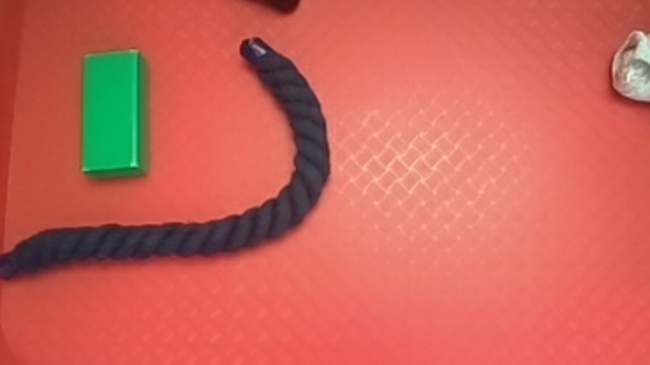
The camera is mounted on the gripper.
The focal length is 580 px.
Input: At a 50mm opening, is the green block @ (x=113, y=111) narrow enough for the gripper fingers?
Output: yes
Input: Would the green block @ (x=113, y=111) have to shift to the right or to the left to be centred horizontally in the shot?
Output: right
